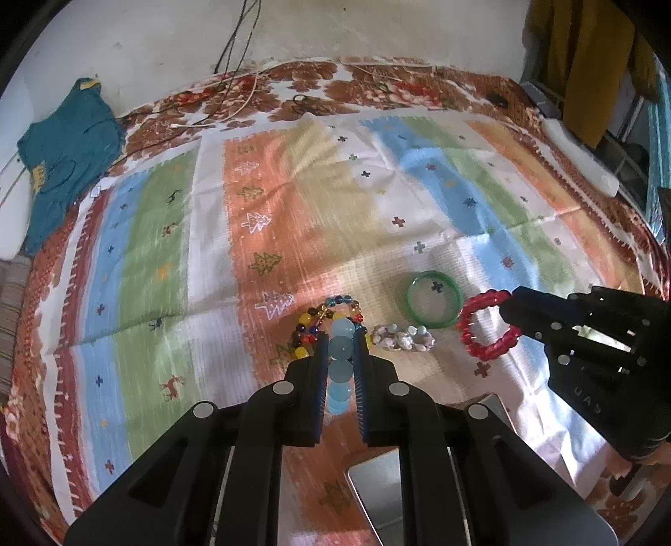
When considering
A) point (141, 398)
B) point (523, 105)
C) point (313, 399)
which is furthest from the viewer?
point (523, 105)

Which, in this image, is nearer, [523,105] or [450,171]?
[450,171]

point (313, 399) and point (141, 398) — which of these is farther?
point (141, 398)

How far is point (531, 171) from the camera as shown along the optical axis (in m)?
0.495

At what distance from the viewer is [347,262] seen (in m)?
0.299

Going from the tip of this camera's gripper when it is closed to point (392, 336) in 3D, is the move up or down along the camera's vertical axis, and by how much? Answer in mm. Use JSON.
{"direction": "down", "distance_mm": 29}

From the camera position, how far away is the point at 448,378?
24.7 centimetres

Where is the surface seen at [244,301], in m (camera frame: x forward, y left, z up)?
(0.268, 0.104, -0.027)

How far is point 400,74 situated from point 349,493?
1.012 meters

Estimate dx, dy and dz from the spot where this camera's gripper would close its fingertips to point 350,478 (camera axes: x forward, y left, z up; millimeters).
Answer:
(12, -8, -108)

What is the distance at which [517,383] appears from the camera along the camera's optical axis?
0.226 m

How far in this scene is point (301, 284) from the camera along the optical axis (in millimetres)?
285

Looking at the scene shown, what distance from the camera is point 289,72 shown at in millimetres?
606

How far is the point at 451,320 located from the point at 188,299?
311mm

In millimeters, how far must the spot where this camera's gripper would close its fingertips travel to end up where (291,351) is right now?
140

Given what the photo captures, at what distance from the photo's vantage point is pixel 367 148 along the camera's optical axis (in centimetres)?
44.7

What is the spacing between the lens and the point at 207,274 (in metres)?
0.294

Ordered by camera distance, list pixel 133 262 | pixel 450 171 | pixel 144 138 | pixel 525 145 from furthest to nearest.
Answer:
pixel 525 145 > pixel 144 138 > pixel 450 171 > pixel 133 262

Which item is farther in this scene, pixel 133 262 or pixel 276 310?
pixel 133 262

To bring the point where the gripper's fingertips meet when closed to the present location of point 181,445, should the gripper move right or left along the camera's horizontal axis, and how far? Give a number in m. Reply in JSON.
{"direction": "left", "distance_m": 0.041}

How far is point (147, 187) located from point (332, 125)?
0.414m

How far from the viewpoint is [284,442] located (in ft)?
0.200

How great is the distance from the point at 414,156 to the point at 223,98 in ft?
1.847

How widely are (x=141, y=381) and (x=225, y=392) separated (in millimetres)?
115

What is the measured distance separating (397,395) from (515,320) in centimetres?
12.0

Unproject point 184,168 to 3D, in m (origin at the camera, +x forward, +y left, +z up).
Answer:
(0.406, 0.305, 0.213)

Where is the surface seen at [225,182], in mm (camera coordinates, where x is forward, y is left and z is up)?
(381, 192, 159)
